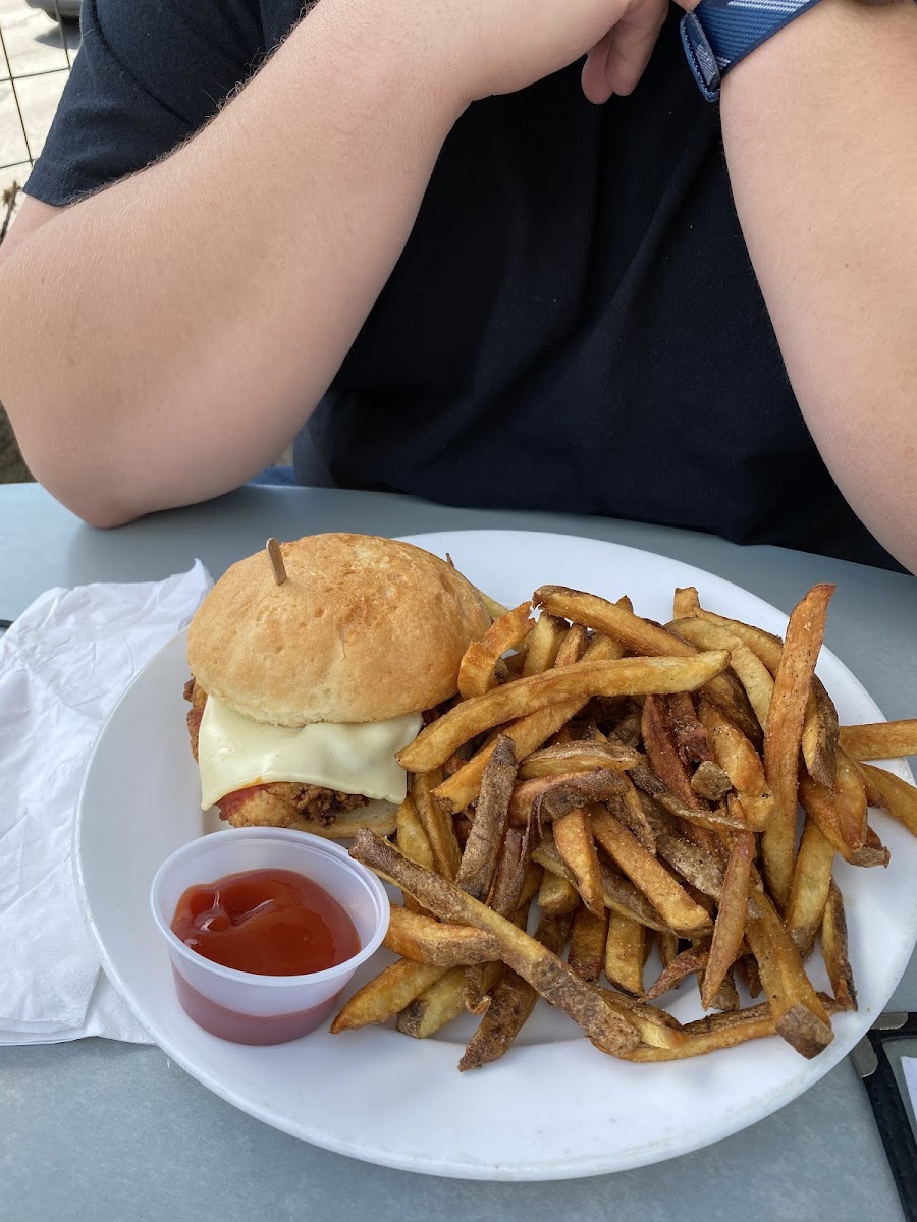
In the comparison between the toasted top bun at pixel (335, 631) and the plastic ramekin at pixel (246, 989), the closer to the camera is the plastic ramekin.
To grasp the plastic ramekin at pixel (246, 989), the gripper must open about 6.2 cm.
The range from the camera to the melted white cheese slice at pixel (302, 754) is 42.4 cm.
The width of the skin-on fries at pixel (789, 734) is 1.1 cm.
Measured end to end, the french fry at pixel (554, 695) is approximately 10.6 cm.
